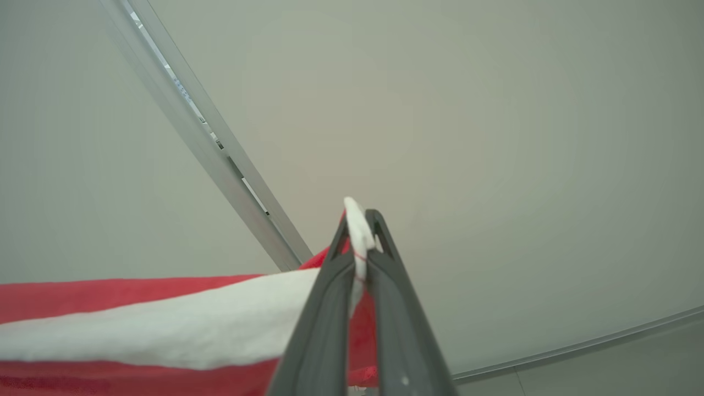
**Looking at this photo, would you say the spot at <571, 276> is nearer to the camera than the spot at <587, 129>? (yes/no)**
no

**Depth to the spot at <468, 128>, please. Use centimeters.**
about 40.6 cm

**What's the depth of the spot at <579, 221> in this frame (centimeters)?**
about 44.4 cm

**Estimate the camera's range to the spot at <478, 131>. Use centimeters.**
about 40.6 cm

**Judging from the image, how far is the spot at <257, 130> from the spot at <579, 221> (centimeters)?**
about 55.3 cm

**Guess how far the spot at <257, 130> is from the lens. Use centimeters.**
about 44.0 cm

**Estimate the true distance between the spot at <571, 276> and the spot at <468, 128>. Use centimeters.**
about 34.2 cm

